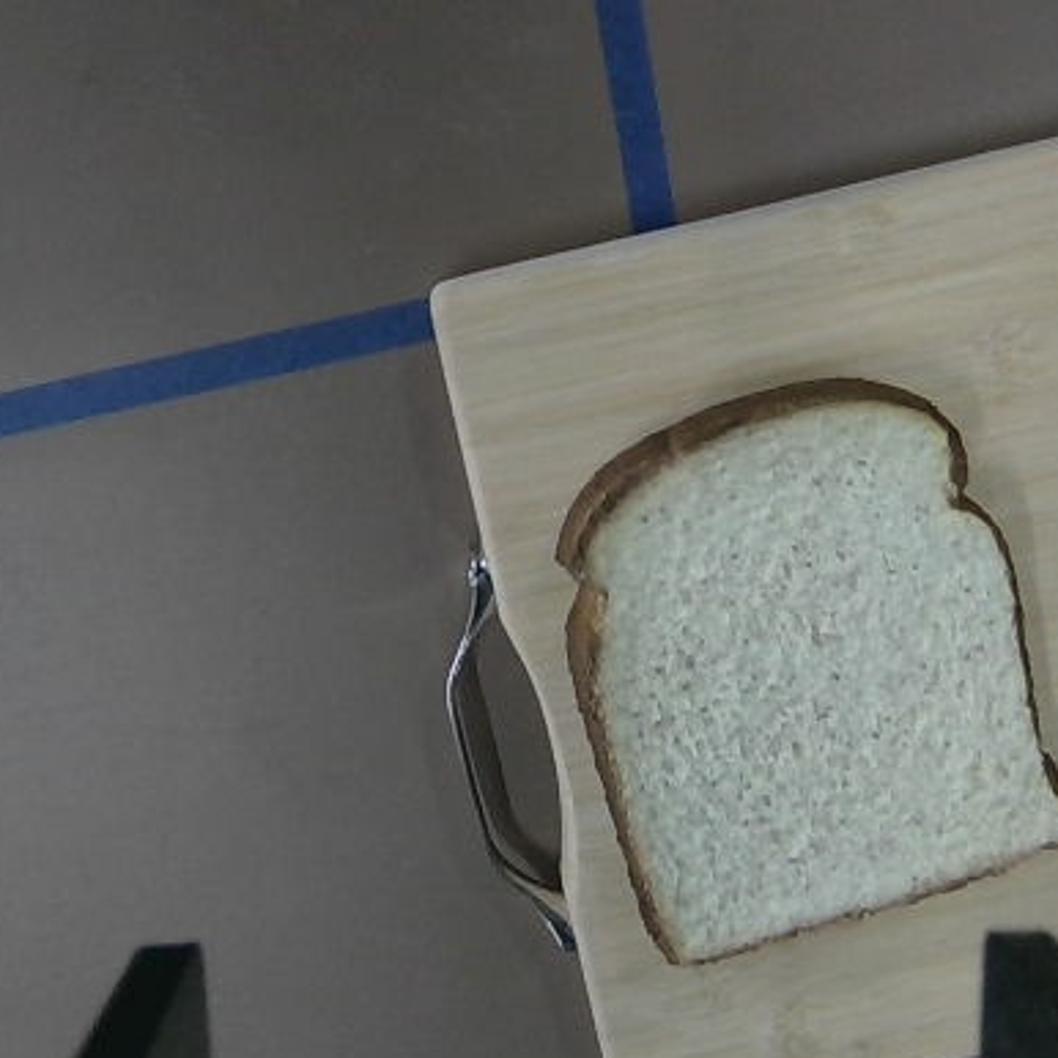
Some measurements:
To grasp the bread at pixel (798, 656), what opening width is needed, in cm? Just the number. 10.4
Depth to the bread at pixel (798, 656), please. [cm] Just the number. 30.6
